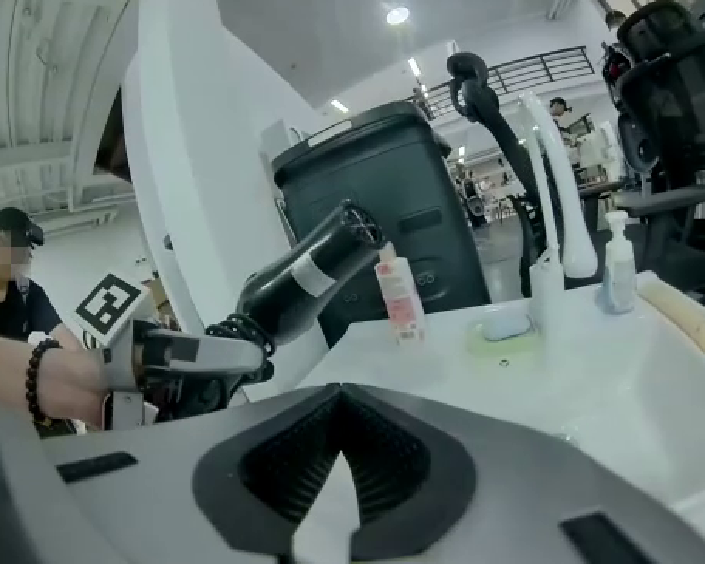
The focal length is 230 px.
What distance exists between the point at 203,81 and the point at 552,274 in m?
0.964

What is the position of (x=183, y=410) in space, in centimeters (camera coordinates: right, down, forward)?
(-15.7, 12.3, 17.3)

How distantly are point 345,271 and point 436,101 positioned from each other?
7.160 meters

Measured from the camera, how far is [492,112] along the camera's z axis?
443 millimetres

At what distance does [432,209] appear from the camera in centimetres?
62.0

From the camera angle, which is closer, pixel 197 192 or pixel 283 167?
pixel 197 192

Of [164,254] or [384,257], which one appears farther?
[164,254]

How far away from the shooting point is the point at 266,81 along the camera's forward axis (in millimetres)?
2310

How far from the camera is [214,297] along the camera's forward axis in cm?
54.2

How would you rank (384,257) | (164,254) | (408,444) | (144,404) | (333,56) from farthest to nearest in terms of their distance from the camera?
(333,56) > (164,254) > (384,257) > (144,404) > (408,444)

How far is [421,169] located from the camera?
0.600 meters

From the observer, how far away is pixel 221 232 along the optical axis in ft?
1.664

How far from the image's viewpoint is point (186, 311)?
4.142 ft

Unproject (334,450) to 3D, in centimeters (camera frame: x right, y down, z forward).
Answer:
(-0.7, 7.9, 9.6)

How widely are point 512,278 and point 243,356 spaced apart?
2331mm

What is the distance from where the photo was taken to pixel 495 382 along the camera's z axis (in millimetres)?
300

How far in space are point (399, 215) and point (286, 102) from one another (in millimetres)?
3108

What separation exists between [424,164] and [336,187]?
0.264 m

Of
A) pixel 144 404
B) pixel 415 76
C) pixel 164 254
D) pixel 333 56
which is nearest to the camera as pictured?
pixel 144 404

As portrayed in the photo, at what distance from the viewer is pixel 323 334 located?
827 mm

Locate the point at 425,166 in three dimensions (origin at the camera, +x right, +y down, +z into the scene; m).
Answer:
(0.207, -0.321, 0.597)

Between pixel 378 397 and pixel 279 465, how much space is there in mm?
45
